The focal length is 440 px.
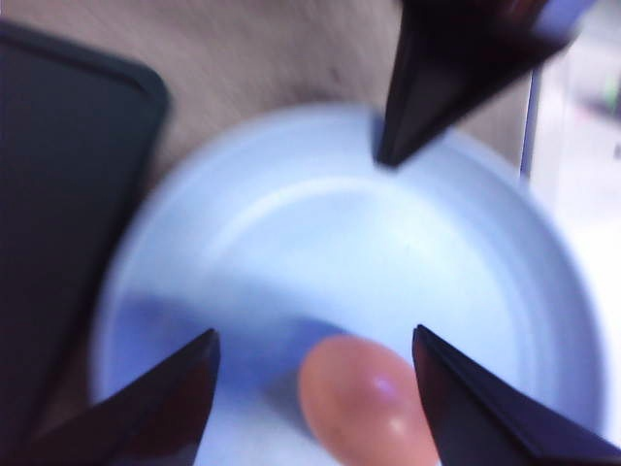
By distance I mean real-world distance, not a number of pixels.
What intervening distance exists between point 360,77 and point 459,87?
149 mm

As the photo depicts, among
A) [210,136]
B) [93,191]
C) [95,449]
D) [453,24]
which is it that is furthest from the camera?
[210,136]

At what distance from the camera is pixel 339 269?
0.731 feet

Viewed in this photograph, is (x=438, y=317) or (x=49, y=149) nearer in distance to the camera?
(x=438, y=317)

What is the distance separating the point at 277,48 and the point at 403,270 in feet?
0.563

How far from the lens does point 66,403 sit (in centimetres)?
21.0

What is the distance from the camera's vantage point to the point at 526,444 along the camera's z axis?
7.1 cm

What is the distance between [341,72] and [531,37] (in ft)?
0.565

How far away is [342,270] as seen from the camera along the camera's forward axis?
223 millimetres

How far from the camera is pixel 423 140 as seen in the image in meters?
0.181

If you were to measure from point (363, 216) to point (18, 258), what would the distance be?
174 millimetres

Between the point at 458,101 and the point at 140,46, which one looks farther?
the point at 140,46

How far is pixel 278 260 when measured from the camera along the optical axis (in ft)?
0.727

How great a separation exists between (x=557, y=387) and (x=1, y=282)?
0.899 ft

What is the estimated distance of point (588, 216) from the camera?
27.3cm

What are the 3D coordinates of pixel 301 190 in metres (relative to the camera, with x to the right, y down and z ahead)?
(-0.012, -0.022, 0.234)

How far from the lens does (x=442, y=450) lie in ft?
0.343

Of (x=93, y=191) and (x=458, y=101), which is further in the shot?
(x=93, y=191)

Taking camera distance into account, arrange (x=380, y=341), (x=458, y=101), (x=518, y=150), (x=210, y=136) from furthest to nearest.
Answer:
(x=518, y=150), (x=210, y=136), (x=380, y=341), (x=458, y=101)

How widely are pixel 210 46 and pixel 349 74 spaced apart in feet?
0.303

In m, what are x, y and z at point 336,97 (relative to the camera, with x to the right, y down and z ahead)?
(0.009, -0.087, 0.286)

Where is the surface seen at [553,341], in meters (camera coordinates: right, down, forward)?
(0.115, 0.054, 0.221)

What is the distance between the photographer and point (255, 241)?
0.224m
